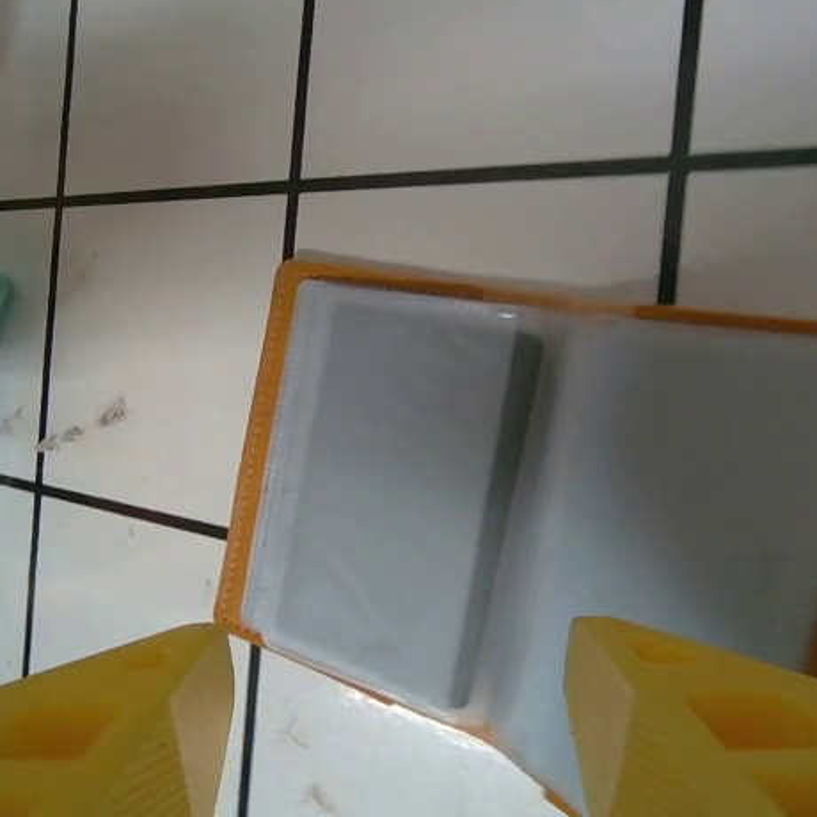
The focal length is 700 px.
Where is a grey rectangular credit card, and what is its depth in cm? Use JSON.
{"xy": [402, 498], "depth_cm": 16.4}
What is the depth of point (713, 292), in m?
0.144
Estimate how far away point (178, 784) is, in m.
0.073
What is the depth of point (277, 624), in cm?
18.2
